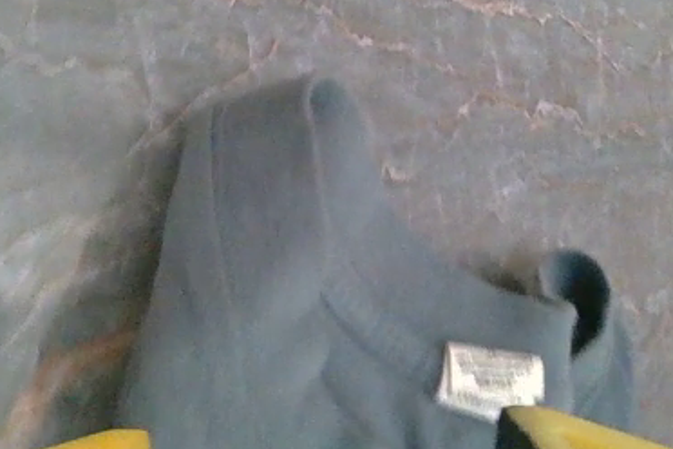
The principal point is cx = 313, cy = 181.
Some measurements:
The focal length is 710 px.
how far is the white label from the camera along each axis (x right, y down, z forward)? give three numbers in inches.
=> (1.9, 2.1, 7.4)
